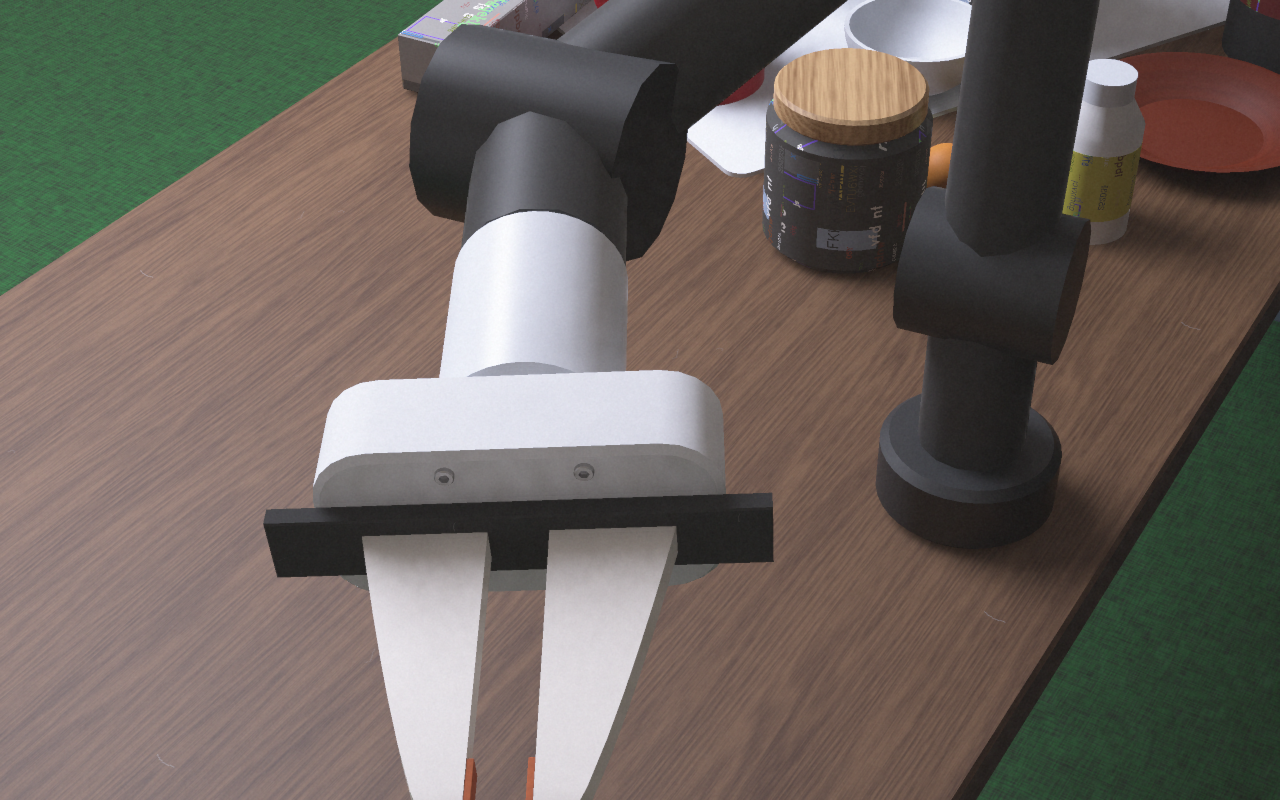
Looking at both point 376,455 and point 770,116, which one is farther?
point 770,116

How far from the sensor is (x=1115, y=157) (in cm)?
101.2

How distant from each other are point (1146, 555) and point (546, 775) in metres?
1.654

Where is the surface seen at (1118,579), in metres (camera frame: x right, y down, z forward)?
(0.492, 0.184, 1.938)

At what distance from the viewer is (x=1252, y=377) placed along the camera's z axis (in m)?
2.200

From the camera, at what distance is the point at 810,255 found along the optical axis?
3.340 feet

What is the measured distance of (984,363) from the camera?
806 mm

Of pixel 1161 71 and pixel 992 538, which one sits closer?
pixel 992 538

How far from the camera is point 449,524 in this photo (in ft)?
1.512

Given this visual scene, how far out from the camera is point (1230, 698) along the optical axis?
1.809m

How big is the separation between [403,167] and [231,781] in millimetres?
466

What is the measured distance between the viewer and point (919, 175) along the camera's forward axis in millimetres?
1002

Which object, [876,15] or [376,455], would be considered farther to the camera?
[876,15]

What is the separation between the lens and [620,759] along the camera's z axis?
760 mm

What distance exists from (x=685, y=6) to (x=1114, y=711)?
4.419ft

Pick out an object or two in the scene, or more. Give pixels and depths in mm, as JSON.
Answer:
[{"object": "bowl", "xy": [915, 35], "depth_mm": 1204}, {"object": "jar", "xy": [845, 158], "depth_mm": 975}]

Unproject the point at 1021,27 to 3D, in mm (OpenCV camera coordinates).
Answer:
(146, -143, 724)

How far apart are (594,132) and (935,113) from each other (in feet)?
2.074
